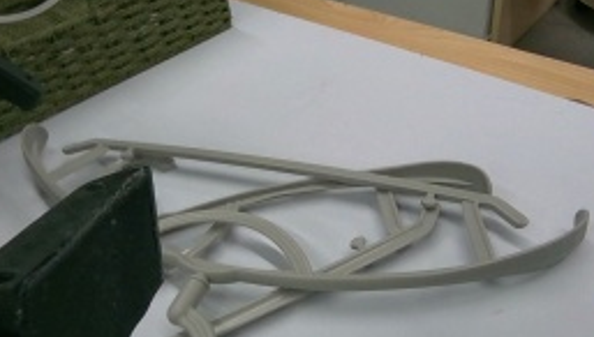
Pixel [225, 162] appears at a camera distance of 15.0 in.
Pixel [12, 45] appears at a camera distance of 16.9 in.
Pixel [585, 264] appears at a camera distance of 11.1 in.
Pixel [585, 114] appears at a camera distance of 15.2 in.
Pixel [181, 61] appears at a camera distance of 20.9 in.
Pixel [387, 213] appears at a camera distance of 12.6 in.
